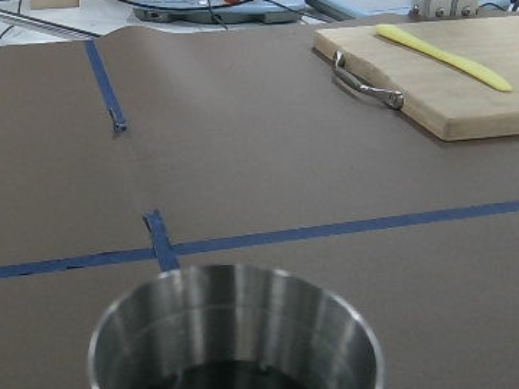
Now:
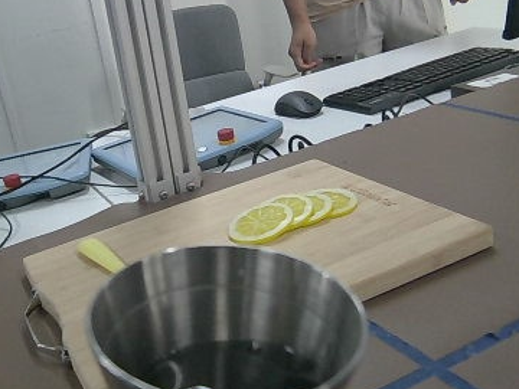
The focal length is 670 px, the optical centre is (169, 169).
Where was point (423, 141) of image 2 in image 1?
out of view
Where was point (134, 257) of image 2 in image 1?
[437, 45]
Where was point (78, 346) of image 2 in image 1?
[415, 90]
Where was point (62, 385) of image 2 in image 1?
[393, 119]
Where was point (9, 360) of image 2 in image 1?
[328, 96]
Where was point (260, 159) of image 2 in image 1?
hidden
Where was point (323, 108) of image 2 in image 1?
out of view
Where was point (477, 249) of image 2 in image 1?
out of view
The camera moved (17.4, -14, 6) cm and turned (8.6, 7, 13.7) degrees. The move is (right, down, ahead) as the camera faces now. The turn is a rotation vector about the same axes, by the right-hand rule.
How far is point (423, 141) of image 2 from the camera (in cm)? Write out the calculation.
Match in image 1: out of view, so can't triangulate
Depth by eye ≈ 76.5 cm
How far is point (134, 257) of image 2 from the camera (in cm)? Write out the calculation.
Match in image 1: (437, 45)
Lens distortion: small
With the camera's turn undone = (437, 45) rotated by (-8.6, -7, -13.7) degrees = (319, 102)
Disparity in x = 319 - 134 = 185 px
Pixels from centre = 319 - 169 = 150 px
Depth = (focal length × move right - pixels from centre × move ahead) / disparity = (670 × 17.4 - 150 × 6) / 185 = (11658 - 900) / 185 = 10758 / 185 = 58.2 cm
